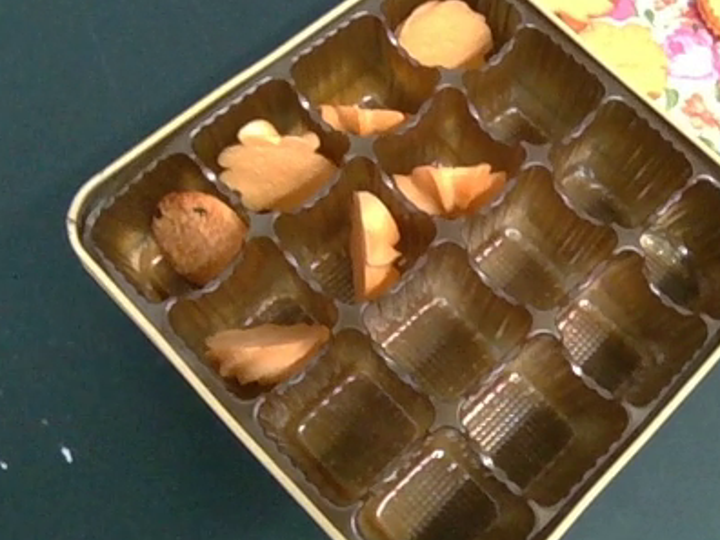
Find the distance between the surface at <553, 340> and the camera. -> 24.6cm.
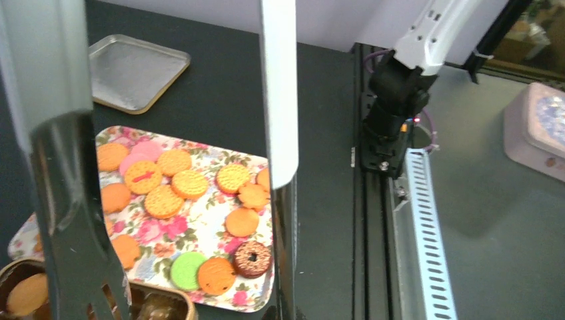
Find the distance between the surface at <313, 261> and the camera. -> 37.0cm.
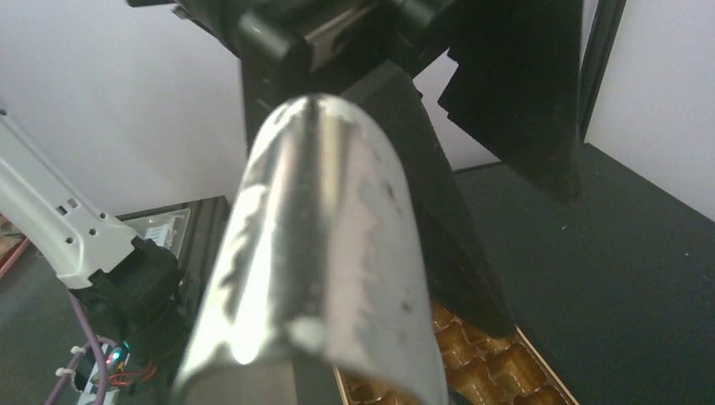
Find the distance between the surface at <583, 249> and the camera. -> 49.7cm.
